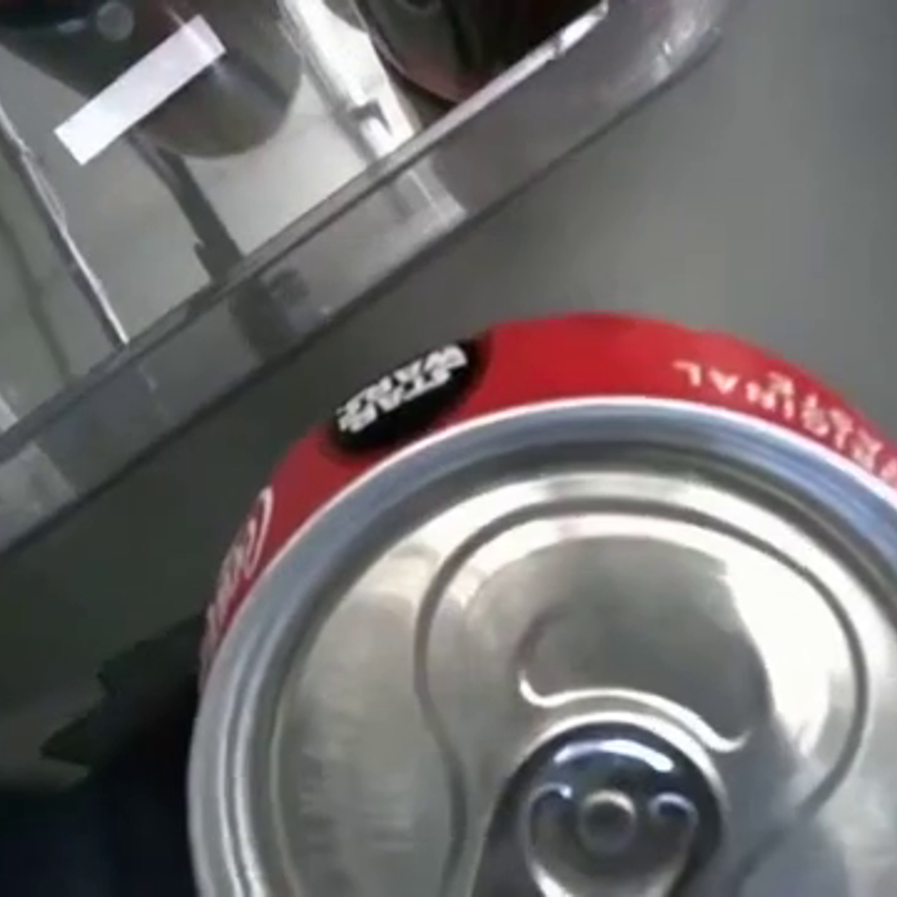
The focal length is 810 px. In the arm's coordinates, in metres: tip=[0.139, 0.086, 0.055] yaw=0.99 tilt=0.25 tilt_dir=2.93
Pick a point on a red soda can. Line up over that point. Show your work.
Red soda can: pixel (624, 651)
Going straight down, the gripper lands at: (569, 592)
Error right in the picture ≈ 0.004 m
Error up in the picture ≈ 0.009 m (measured in the arm's xy plane; from this camera angle, the point appears below the landing spot)
Picture right, in the arm's axes = (cos(yaw), sin(yaw)) = (cos(0.99), sin(0.99)) = (0.549, 0.836)
Picture up, in the arm's axes = (-sin(yaw), cos(yaw)) = (-0.836, 0.549)
Move = error right * picture right + error up * picture up = 0.004 * (0.549, 0.836) + 0.009 * (-0.836, 0.549) = (-0.005, 0.008) m
Goal = tip + move = (0.139, 0.086) + (-0.005, 0.008) = (0.134, 0.094) m
Length of the move = sqrt((-0.005)^2 + 0.008^2) = 0.009 m
Lined up before moving (within 0.02 m)? 0.009 < 0.02, so yes
